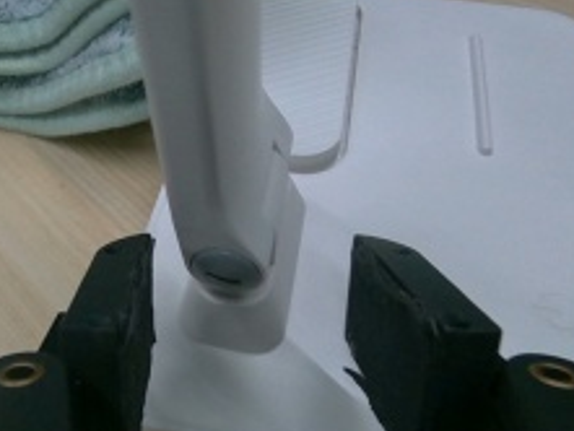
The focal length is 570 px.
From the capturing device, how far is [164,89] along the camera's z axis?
0.063 meters

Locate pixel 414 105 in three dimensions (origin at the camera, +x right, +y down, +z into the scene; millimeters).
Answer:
(36, -32, 174)

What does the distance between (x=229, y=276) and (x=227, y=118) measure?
32mm

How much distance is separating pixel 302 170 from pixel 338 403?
0.065 m

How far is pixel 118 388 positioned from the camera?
6.8 centimetres

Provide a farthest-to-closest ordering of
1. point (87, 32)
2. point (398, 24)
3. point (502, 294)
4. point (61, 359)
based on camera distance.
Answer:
point (398, 24) > point (87, 32) > point (502, 294) > point (61, 359)

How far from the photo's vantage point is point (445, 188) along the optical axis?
0.509ft

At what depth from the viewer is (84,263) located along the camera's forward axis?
148 mm

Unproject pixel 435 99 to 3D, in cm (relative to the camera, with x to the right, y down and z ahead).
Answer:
(4.2, -3.4, 17.6)

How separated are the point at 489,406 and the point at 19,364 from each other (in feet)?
0.191

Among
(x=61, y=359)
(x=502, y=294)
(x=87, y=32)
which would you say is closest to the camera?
(x=61, y=359)

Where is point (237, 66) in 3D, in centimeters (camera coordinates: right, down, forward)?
(-0.5, -1.6, 6.1)

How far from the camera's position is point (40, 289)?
0.142 meters

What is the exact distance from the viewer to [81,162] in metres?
0.173

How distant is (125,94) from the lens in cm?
17.1

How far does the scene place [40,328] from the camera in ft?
0.443

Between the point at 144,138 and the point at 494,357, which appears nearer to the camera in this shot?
the point at 494,357

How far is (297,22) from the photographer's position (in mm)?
197

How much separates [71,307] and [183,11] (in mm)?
41

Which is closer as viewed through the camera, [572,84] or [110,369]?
[110,369]

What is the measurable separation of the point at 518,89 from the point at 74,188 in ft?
0.446

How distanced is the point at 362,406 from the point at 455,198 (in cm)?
6.4

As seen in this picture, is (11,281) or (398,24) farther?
(398,24)
